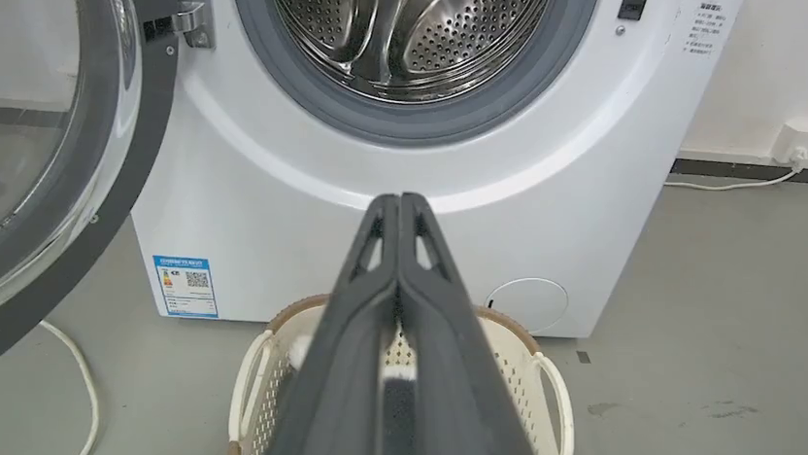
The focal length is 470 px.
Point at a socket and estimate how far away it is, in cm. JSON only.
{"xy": [801, 135], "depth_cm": 108.1}
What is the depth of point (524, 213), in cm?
54.7
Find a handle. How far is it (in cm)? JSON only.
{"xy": [245, 383], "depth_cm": 42.0}
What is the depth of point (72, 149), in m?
0.334
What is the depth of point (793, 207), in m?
1.087
